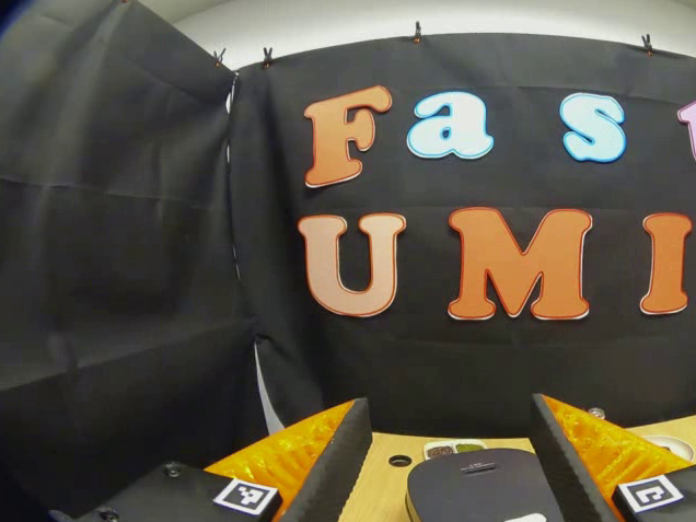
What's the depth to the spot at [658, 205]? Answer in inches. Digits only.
23.9
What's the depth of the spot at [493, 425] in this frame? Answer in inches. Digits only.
30.8
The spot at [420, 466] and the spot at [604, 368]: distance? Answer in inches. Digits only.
23.8
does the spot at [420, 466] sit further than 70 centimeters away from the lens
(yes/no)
no
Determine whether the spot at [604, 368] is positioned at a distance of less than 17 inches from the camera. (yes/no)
no
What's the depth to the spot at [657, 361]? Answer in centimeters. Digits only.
60.8
